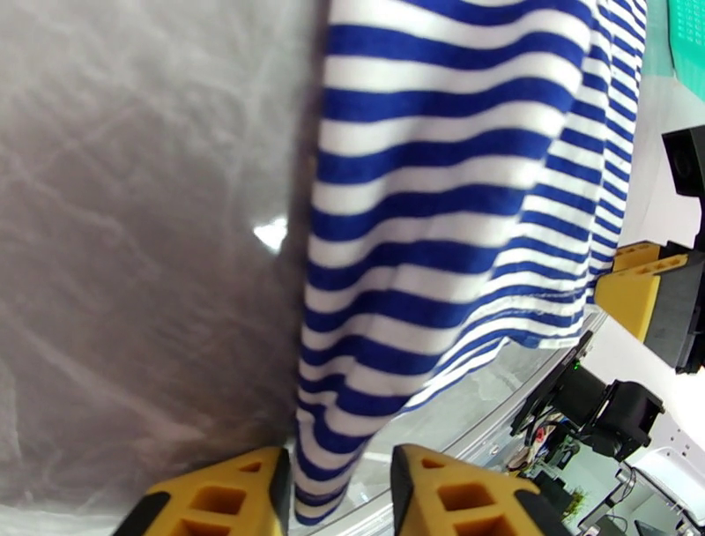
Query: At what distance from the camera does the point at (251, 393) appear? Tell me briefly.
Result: 2.9in from the camera.
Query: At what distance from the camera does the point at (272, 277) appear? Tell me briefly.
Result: 2.4in from the camera.
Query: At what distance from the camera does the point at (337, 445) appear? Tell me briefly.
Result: 2.6in from the camera.
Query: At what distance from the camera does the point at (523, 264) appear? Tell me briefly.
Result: 4.1in from the camera.
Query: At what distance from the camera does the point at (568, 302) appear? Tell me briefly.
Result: 4.4in from the camera.
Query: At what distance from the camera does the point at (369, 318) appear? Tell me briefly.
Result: 2.5in from the camera.
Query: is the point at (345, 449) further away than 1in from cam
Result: yes
